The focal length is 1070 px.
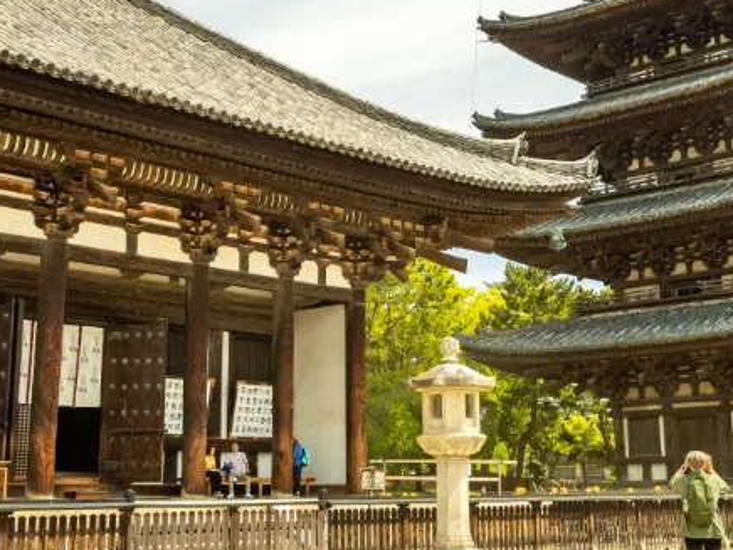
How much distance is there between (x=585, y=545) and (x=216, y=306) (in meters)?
7.59

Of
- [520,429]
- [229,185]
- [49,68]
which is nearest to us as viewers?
[49,68]

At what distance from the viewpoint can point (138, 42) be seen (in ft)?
53.0

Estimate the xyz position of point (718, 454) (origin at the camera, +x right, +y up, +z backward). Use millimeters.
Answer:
(8721, -4447, -26464)

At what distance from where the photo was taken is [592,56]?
104 ft

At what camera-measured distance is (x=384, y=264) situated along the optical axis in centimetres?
1716

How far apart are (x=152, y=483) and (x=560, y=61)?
22.2 metres

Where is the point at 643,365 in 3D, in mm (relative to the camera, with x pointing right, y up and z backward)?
(7189, -2353, -27728)

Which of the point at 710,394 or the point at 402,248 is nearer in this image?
the point at 402,248

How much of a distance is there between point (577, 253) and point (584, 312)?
172 cm

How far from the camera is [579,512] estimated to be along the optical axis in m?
18.6

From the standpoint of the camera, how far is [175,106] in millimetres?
12434

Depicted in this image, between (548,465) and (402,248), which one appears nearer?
(402,248)

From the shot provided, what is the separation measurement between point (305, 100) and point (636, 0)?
15149mm

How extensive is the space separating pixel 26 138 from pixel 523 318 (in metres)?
37.9

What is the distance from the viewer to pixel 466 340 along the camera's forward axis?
99.7 feet

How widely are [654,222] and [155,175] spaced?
55.6 ft

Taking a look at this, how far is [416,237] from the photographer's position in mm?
16828

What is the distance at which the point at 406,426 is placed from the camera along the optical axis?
142ft

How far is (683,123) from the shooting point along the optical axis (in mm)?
28839

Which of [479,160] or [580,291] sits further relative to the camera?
[580,291]

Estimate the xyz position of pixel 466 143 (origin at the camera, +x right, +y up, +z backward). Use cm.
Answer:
(174, 228, -1847)

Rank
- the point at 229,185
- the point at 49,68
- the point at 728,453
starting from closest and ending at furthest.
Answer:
the point at 49,68, the point at 229,185, the point at 728,453
